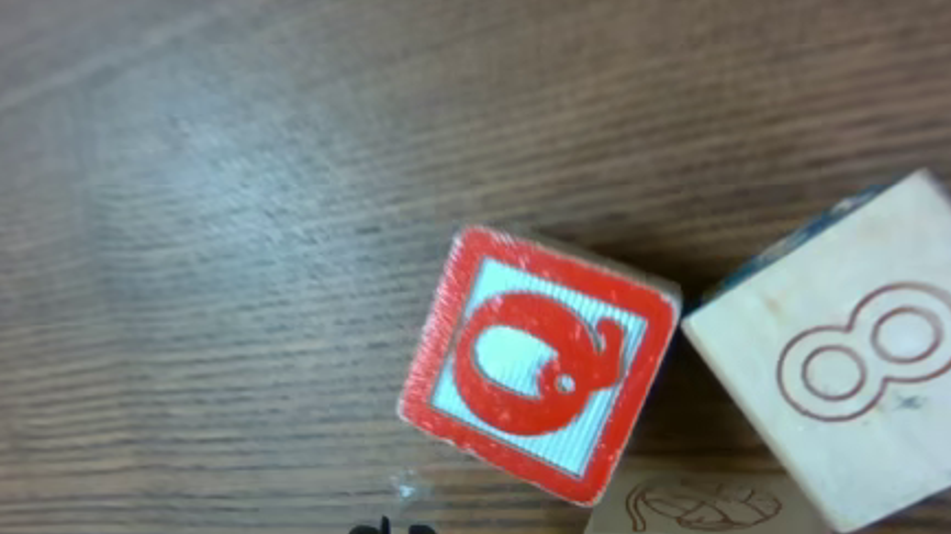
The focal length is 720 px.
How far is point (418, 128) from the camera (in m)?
0.128
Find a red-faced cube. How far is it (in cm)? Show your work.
Position in the image: (547, 328)
Opposite edges: (427, 325), (643, 400)
Apparent span = sqrt((643 - 427)^2 + (400 - 325)^2) = 229 px
Physical span ≈ 2.9 cm
Depth = focal length * physical span / apparent span = 720 * 2.9 / 229 = 9.1 cm
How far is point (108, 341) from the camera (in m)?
0.160
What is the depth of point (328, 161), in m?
0.135
